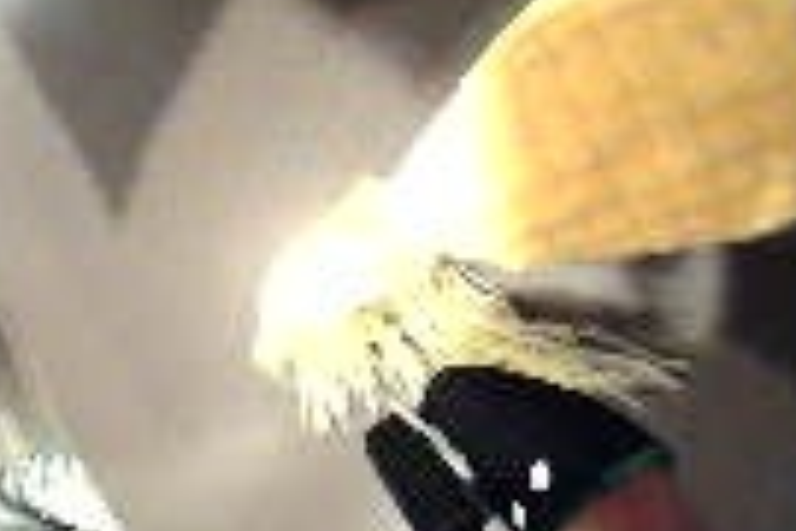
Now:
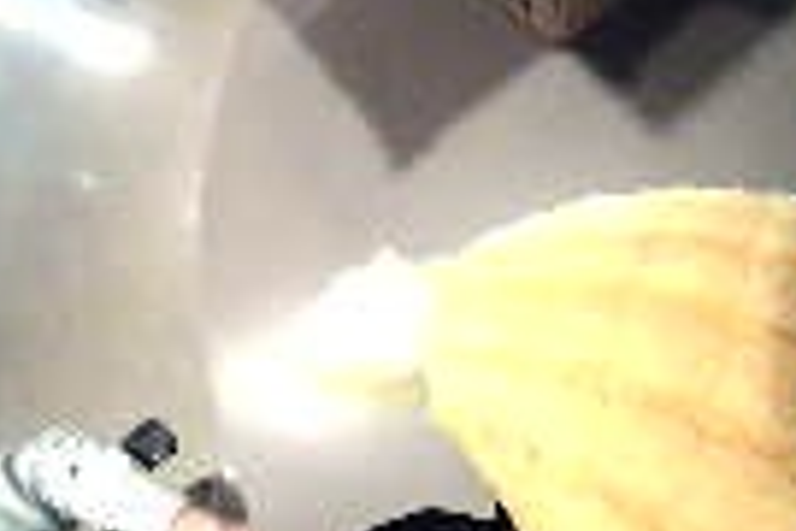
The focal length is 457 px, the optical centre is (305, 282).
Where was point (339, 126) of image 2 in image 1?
[54, 158]
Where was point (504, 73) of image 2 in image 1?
[172, 39]
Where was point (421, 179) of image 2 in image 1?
[123, 226]
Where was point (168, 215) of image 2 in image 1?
hidden
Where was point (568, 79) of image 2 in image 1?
[250, 22]
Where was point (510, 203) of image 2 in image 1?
[206, 257]
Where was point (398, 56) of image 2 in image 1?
[78, 44]
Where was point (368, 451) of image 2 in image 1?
[175, 525]
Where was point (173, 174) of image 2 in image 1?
hidden
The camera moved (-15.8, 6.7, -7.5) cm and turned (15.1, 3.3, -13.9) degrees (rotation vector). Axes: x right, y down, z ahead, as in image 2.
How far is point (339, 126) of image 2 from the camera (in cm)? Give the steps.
In image 1: (54, 158)
Lens distortion: too large to triangulate
Depth by eye ≈ 30.4 cm
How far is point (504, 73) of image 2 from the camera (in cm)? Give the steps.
In image 1: (172, 39)
Lens distortion: too large to triangulate
Depth by eye ≈ 24.4 cm
